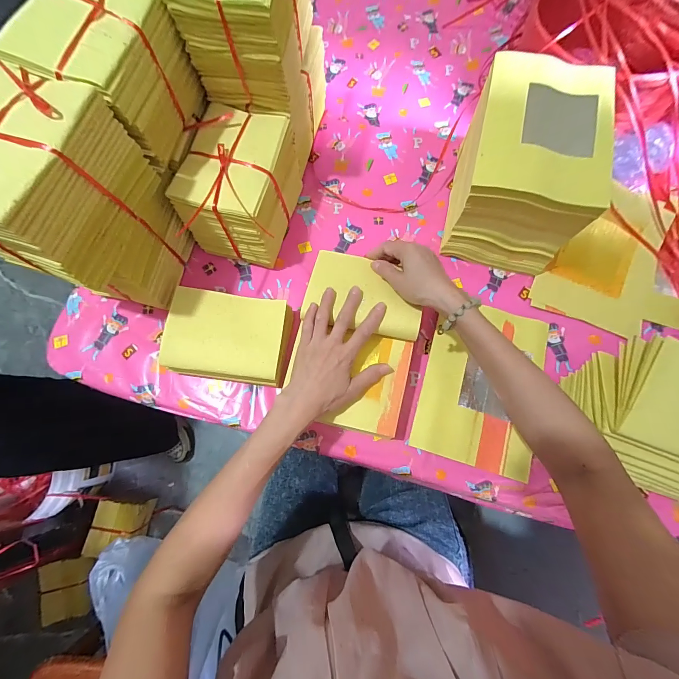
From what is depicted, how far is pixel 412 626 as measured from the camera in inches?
10.53

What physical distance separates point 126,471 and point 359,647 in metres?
1.222

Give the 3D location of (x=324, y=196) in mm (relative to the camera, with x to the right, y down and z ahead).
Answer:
(-26, -247, 564)

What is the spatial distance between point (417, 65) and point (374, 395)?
645 mm

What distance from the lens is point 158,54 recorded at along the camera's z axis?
36.4 cm

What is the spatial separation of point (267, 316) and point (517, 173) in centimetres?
36.4

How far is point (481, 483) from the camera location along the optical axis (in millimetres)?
445

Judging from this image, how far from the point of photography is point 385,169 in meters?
0.579

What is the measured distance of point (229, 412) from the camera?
0.480 m

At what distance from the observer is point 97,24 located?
0.321 m

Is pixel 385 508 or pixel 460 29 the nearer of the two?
pixel 385 508

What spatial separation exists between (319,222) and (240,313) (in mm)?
214

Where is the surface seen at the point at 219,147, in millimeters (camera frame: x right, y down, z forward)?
(-157, -254, 431)

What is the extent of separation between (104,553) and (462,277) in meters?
0.960

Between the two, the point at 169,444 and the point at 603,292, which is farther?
the point at 169,444

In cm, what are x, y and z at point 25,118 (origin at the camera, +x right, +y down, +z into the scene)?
(-27.9, -19.6, 29.1)

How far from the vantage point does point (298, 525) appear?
560 mm

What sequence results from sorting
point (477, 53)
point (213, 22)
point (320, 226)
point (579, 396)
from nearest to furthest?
point (213, 22) → point (579, 396) → point (320, 226) → point (477, 53)

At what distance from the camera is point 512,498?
44.0 cm

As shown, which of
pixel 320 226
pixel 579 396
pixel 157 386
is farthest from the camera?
pixel 320 226

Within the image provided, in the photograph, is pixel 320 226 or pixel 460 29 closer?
pixel 320 226

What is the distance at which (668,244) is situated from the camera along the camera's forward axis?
52.3 cm

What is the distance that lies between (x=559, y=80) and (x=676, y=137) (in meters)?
0.242
